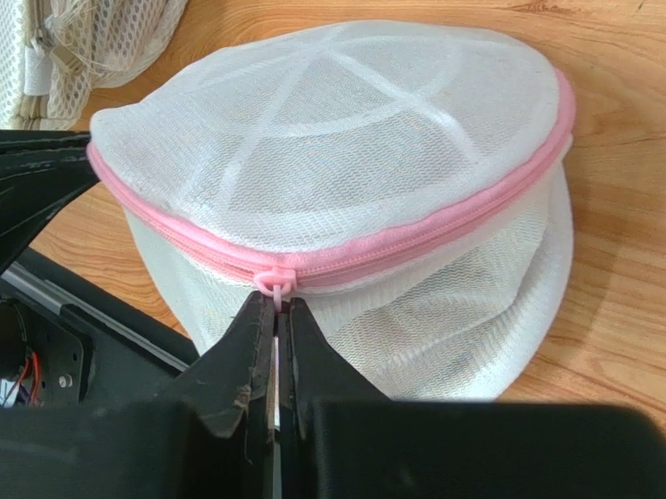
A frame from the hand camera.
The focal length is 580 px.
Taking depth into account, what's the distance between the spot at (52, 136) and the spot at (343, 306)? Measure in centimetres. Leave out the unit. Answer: 11.9
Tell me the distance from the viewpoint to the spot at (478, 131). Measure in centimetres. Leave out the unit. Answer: 16.0
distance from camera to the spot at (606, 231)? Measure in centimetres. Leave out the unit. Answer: 21.7
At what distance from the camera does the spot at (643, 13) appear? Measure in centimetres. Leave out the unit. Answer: 20.7
